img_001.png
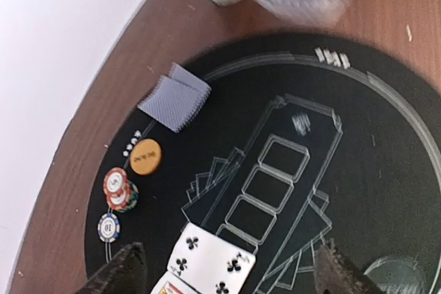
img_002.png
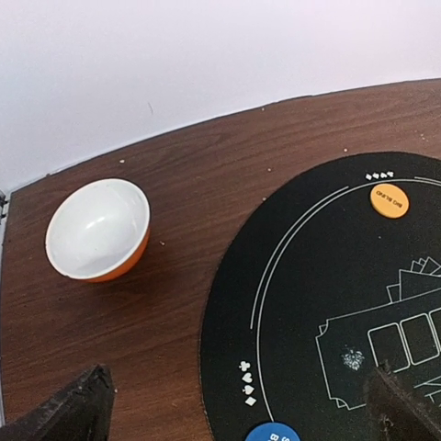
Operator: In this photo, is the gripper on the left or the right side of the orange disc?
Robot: left
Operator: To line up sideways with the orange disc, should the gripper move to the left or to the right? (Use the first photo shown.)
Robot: left
